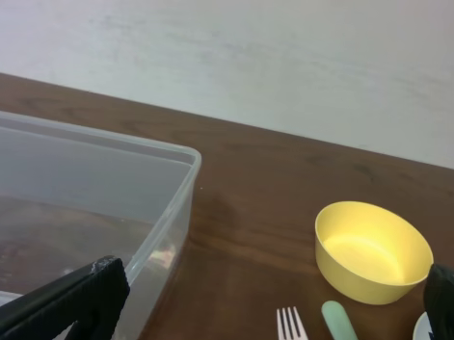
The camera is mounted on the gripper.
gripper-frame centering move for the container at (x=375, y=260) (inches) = right 4.6 / down 6.6
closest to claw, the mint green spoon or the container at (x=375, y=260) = mint green spoon
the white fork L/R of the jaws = right
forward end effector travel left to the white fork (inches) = 4.4
